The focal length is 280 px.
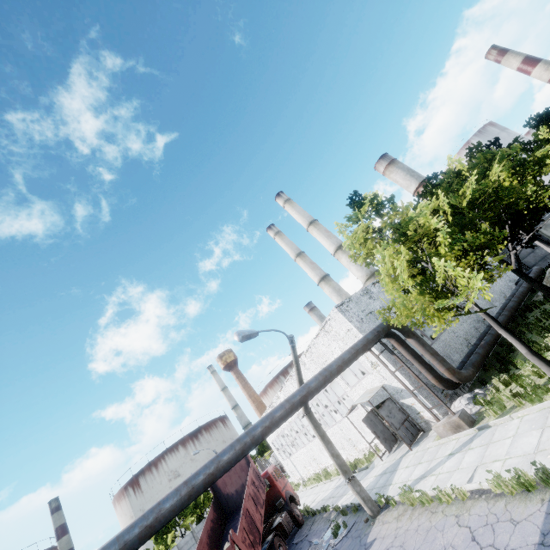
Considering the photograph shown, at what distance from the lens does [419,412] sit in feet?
48.3

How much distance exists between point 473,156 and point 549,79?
7738 cm

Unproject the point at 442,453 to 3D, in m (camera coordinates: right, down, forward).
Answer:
(6.90, 7.36, 11.35)

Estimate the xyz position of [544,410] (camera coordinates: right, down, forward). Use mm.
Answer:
(8404, 4222, 8578)

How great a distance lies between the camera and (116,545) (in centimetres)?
695

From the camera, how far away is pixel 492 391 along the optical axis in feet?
38.2

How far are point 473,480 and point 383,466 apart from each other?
324 inches

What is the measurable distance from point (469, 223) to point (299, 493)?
28592 millimetres

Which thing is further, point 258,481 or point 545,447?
point 258,481

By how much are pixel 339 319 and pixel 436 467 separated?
8.28 meters

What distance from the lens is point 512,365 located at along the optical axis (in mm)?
12555

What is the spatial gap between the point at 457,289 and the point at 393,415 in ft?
28.3

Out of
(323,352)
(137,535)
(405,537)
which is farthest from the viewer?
(323,352)

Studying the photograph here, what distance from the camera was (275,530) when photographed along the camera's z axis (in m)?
15.1

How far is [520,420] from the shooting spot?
9094 mm

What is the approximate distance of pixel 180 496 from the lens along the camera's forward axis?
7.85 m

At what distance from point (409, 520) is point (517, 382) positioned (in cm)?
658

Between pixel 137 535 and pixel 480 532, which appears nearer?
pixel 480 532

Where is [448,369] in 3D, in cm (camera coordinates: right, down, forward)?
(830, 451, 1318)

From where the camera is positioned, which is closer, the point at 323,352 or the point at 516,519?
the point at 516,519

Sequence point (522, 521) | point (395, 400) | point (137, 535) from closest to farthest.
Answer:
point (522, 521) < point (137, 535) < point (395, 400)

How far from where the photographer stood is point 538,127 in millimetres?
23375

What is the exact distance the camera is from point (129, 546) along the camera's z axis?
7.02 meters
